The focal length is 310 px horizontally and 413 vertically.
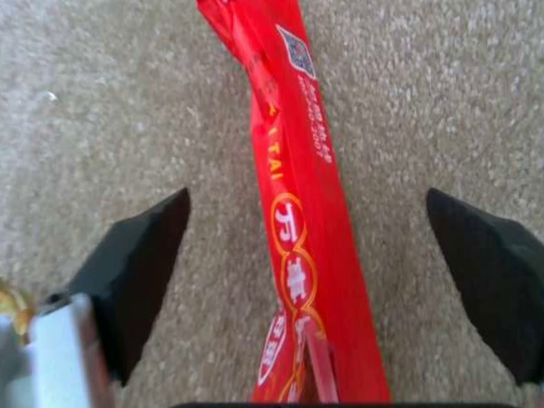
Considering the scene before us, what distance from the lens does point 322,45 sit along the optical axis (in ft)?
0.456

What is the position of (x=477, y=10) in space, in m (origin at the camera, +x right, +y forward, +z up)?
(0.089, 0.127, 0.063)

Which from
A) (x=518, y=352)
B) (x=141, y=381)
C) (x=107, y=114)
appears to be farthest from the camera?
(x=107, y=114)

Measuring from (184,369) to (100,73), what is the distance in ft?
0.401

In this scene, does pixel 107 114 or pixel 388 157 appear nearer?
pixel 388 157

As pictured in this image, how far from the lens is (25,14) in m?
0.183

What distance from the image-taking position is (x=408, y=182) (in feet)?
0.392

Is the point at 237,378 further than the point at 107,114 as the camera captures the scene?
No

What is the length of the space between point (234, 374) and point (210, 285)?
0.029m

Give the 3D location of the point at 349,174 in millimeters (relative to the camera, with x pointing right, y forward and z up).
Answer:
(32, 125, 9)

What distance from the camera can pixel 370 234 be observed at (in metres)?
0.119

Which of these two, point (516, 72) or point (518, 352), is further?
point (516, 72)

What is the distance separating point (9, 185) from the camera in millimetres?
162

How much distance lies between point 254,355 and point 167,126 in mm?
89

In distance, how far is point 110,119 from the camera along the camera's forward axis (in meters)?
0.156

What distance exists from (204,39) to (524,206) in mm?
150

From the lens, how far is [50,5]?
0.180 m

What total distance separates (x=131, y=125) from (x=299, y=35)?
0.088m

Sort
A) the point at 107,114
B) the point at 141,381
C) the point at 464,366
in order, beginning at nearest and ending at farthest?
1. the point at 464,366
2. the point at 141,381
3. the point at 107,114

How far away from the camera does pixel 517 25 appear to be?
122 millimetres

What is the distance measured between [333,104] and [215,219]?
0.212 feet

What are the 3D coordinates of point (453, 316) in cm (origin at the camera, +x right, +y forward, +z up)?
(6.6, 10.7, -3.1)

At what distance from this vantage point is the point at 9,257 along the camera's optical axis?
157mm
